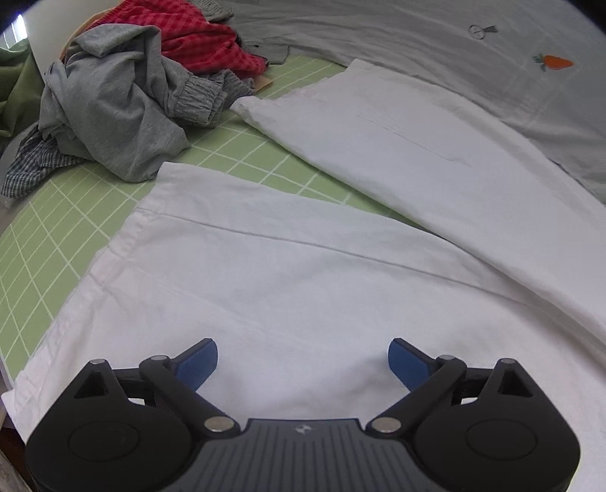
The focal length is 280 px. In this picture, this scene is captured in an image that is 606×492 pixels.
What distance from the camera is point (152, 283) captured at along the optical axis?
190 mm

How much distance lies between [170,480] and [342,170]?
0.266m

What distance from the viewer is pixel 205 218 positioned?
21.9cm

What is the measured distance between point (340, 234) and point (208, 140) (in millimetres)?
207

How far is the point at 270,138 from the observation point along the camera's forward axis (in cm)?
29.6

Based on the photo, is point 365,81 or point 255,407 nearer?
point 255,407

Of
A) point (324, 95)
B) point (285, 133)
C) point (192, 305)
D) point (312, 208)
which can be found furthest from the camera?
point (324, 95)

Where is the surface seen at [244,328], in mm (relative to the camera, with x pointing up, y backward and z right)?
(-38, -176, -40)

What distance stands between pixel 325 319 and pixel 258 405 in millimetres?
68

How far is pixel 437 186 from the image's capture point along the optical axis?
26.2 centimetres

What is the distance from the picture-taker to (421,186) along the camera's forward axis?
0.842 ft

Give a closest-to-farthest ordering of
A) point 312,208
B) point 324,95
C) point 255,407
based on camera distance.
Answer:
1. point 255,407
2. point 312,208
3. point 324,95

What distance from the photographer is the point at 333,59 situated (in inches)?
17.42

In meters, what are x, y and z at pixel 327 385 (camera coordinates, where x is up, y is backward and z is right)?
(-0.068, -0.155, 0.012)

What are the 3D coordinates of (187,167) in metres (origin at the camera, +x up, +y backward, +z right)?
(0.096, -0.238, -0.112)

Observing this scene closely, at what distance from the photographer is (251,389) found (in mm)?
155

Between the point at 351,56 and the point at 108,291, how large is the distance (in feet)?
1.809

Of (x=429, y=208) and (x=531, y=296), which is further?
(x=429, y=208)

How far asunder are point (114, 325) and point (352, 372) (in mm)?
170

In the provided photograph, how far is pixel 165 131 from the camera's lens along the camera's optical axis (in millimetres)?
249

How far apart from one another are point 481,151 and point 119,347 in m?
0.454

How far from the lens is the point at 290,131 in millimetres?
291

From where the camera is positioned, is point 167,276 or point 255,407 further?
point 167,276
